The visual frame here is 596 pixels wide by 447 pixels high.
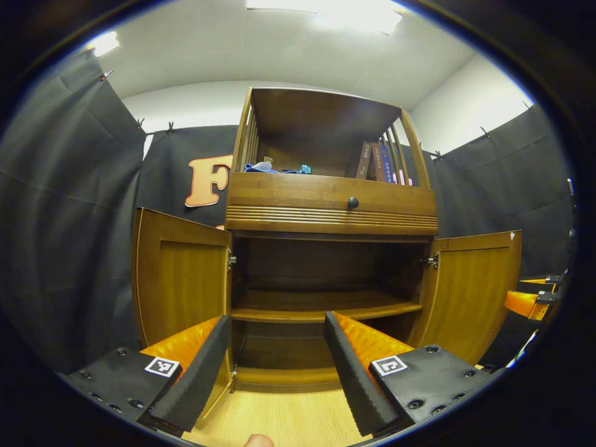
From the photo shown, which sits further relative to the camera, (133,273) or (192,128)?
(192,128)

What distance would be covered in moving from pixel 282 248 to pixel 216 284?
42.5cm

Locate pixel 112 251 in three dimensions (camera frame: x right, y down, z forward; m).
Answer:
(-0.833, 0.145, 0.595)

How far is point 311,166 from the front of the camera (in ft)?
2.885

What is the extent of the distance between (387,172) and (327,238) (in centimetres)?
46.1

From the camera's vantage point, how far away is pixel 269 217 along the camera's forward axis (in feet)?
1.364

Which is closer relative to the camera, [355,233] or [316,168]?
[355,233]

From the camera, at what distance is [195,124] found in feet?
3.466

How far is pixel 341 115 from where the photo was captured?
2.237 feet

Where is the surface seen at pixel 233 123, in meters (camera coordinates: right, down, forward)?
(-0.416, -0.787, 1.151)

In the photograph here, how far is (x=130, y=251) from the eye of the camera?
71.1 centimetres

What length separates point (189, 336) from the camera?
88 mm

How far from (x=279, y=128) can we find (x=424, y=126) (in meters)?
1.700

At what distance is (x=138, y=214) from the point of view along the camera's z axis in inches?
5.66

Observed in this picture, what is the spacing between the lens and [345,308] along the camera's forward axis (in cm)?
50.4

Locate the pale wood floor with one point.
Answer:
(285, 415)

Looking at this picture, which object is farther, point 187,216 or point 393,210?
point 187,216

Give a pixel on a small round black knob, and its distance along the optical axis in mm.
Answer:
[352,203], 426 mm

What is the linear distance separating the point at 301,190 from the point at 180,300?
34.0 centimetres
